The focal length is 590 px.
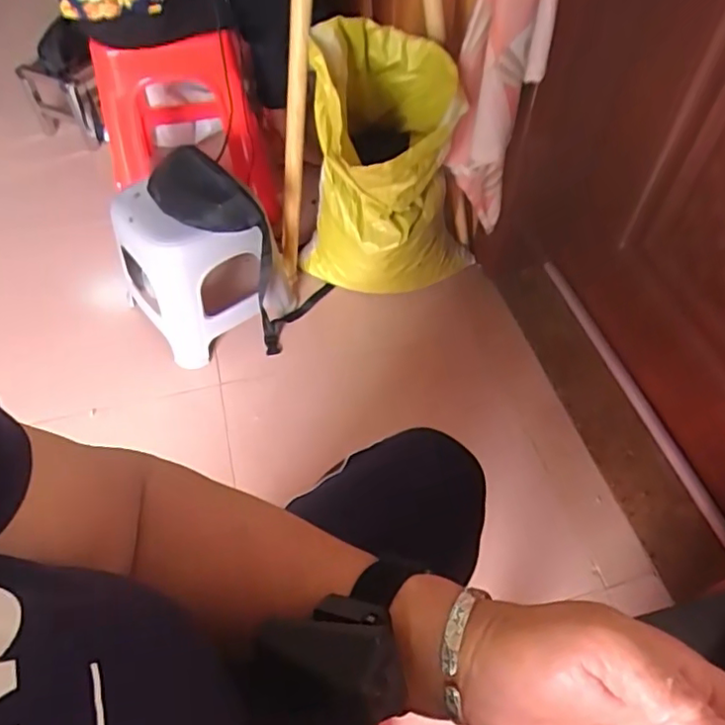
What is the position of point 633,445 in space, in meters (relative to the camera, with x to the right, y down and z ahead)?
(0.574, 0.176, 1.245)

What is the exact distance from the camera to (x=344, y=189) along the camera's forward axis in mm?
1191

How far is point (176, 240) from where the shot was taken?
112.7 centimetres

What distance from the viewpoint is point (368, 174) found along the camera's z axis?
3.475 ft

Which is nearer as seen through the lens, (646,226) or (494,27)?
(494,27)

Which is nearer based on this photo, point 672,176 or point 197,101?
point 672,176

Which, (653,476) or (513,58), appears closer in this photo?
(513,58)

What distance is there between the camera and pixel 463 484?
0.587 m

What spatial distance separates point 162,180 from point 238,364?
43.1 cm

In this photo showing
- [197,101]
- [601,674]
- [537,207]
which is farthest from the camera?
[197,101]

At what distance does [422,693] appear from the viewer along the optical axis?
263mm

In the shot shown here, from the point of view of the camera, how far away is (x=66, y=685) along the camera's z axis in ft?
0.547

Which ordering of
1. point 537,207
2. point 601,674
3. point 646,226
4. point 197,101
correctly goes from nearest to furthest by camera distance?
point 601,674, point 646,226, point 537,207, point 197,101

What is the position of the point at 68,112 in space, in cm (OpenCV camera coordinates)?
(-84.3, -71.8, 169.1)

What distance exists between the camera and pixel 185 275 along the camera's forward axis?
1.163 metres

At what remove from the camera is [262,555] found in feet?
1.008

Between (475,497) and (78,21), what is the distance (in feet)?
3.736

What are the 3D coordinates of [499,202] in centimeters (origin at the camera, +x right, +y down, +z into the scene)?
(30.4, -35.4, 129.9)

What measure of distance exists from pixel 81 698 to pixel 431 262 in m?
1.280

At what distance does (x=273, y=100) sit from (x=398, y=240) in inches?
24.66

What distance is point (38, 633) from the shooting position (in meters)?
0.169

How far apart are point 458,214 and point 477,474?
3.181 feet

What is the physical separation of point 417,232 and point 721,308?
59.8cm
